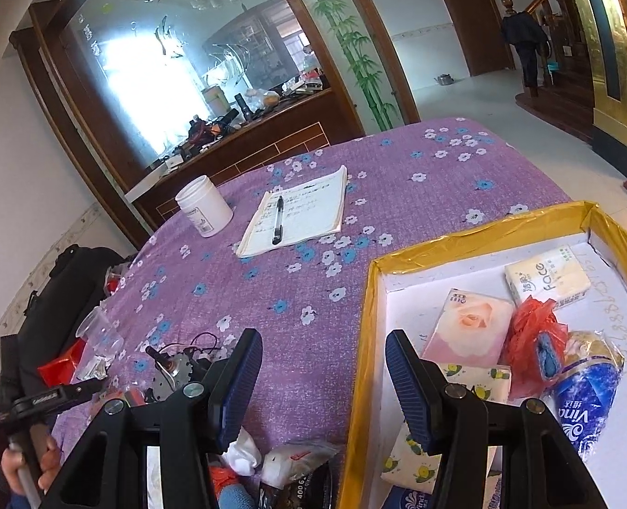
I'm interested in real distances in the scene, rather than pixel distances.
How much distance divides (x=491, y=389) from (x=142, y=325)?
51.6 cm

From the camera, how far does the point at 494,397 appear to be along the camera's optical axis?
0.110m

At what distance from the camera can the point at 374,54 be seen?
3.269 ft

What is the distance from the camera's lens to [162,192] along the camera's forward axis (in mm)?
1303

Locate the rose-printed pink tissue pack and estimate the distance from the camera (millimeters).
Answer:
(467, 327), 169 millimeters

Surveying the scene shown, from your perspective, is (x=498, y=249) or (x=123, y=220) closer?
(x=498, y=249)

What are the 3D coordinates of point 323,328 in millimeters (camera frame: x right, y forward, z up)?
(10, 267, -71)

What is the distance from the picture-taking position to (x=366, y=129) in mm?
1237

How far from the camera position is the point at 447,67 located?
10.873 ft

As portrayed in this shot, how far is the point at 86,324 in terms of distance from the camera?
38.0 centimetres

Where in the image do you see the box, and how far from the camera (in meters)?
(465, 245), 0.219 meters

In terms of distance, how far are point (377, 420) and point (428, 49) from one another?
15.369ft

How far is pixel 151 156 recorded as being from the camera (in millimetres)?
1462

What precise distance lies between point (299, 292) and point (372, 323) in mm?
124

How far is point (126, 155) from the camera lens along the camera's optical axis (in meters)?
1.345

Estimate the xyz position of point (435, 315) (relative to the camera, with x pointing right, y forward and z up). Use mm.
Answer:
(102, 219, -51)

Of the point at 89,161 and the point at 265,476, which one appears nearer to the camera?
the point at 265,476

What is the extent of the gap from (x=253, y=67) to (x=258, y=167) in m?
0.481

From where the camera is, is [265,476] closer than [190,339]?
Yes

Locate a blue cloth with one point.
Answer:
(236,505)

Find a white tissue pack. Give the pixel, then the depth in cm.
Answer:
(548, 276), 16.2 cm

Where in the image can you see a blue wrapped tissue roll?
(586,403)

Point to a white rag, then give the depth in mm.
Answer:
(243, 450), 169 mm
